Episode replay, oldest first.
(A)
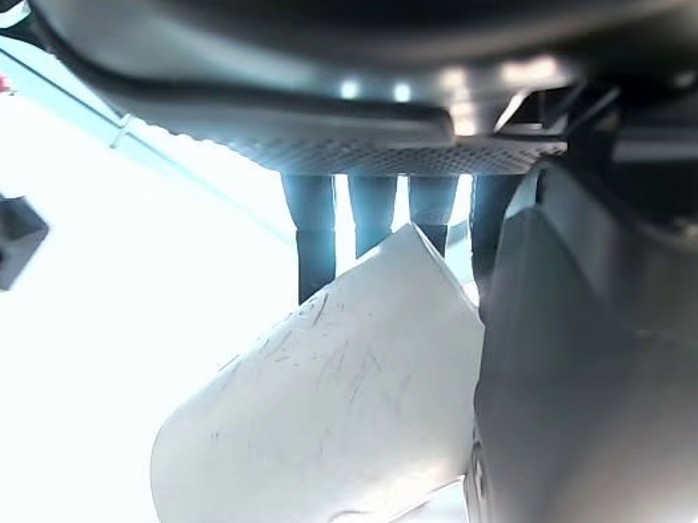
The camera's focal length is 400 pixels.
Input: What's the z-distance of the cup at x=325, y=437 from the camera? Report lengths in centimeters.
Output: The depth at the cup at x=325, y=437 is 8.8 cm.
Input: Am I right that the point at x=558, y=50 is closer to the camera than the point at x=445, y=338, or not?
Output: Yes
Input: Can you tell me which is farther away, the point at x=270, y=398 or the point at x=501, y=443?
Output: Checking the point at x=270, y=398 against the point at x=501, y=443, the farther from the camera turns out to be the point at x=270, y=398.
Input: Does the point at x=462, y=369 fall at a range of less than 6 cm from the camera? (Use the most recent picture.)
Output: No
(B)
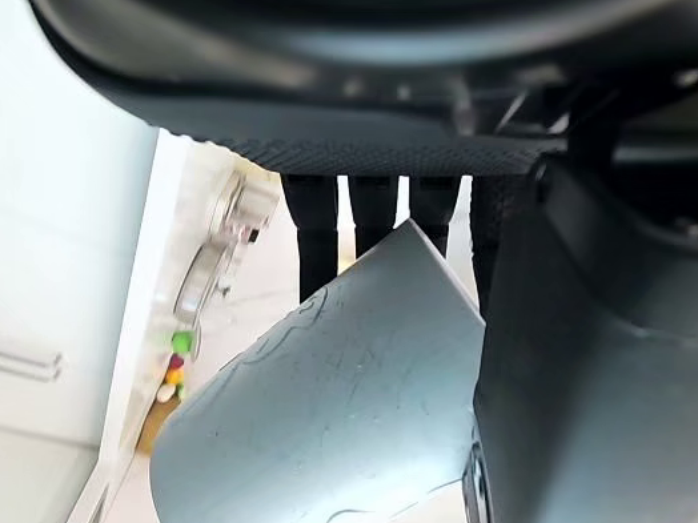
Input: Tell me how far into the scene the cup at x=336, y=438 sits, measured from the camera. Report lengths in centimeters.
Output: The cup at x=336, y=438 appears at a camera distance of 8.8 cm.
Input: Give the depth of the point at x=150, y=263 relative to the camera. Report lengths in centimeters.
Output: In this image, the depth of the point at x=150, y=263 is roughly 72.1 cm.
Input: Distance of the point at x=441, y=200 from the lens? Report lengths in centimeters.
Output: In this image, the depth of the point at x=441, y=200 is roughly 12.7 cm.
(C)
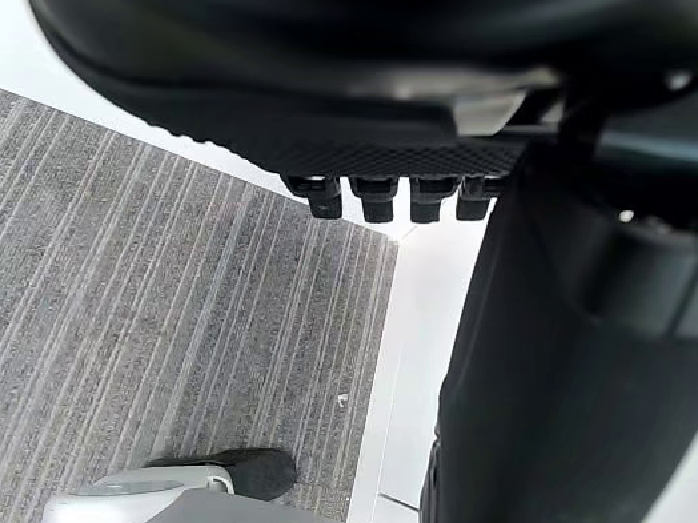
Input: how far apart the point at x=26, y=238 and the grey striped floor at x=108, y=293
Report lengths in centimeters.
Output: The real-world distance between the point at x=26, y=238 and the grey striped floor at x=108, y=293 is approximately 12.4 cm.
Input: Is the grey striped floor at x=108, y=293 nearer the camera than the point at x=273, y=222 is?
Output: Yes
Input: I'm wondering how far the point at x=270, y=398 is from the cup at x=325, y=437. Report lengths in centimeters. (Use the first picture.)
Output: As the crow flies, the cup at x=325, y=437 to the point at x=270, y=398 is 1.7 cm.
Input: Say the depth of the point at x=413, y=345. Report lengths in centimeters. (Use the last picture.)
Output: The camera is separated from the point at x=413, y=345 by 56.9 cm.
